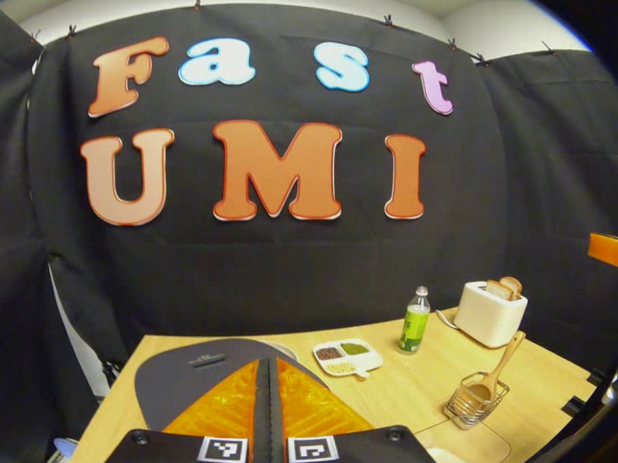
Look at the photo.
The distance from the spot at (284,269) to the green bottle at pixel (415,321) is 40 cm.
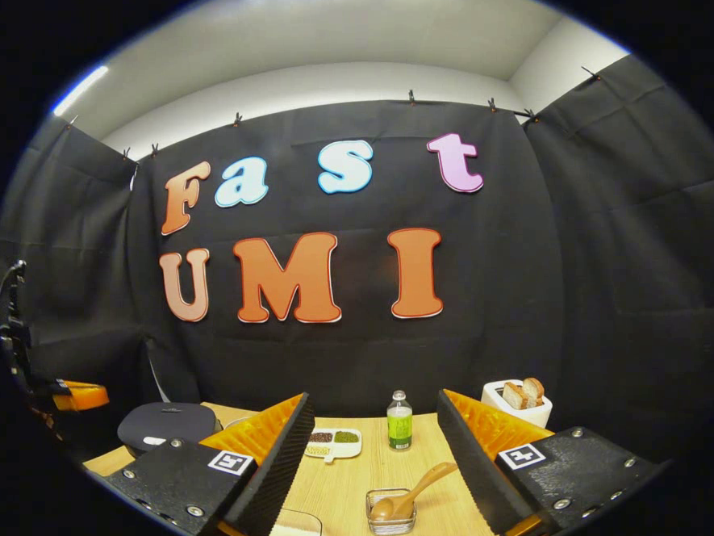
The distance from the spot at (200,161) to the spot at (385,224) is 88 cm.
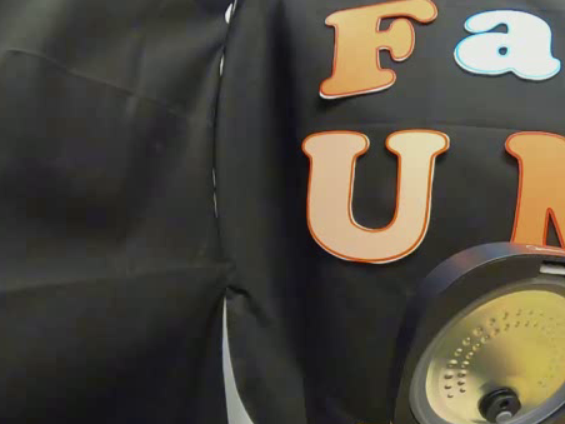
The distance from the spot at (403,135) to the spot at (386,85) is 15 cm.
